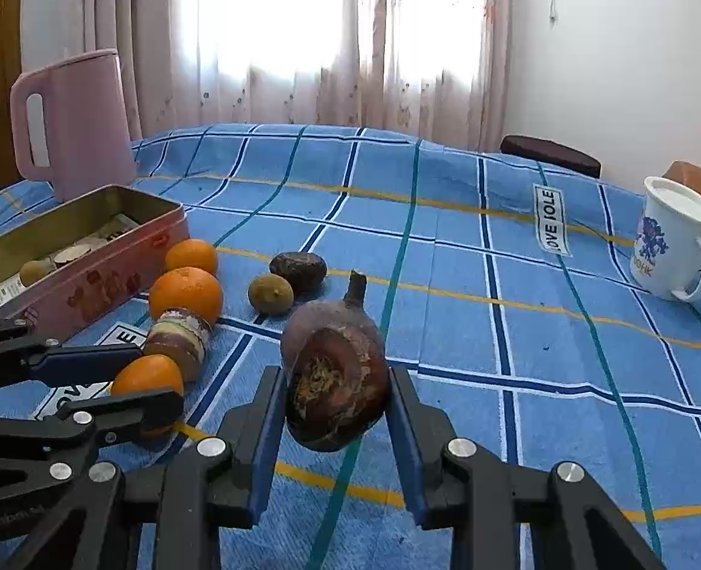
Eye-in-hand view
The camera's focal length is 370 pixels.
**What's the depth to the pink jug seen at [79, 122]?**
About 37.0cm.

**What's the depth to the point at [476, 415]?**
About 17.2cm.

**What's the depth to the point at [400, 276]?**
About 28.0cm.

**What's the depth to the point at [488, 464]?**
About 7.2cm.

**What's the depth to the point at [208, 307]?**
About 20.8cm.

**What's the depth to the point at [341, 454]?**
About 15.6cm.

